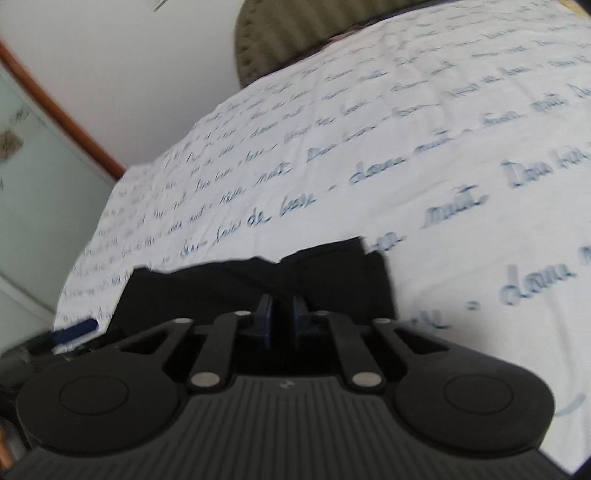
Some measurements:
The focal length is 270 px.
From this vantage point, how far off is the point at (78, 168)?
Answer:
98.6 centimeters
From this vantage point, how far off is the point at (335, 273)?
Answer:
15.2 centimeters
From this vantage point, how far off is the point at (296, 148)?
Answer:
30.6 centimeters
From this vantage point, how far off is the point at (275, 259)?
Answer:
21.7 centimeters
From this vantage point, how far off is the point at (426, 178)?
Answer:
17.8 centimeters
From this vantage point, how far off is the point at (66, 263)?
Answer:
84.0 centimeters
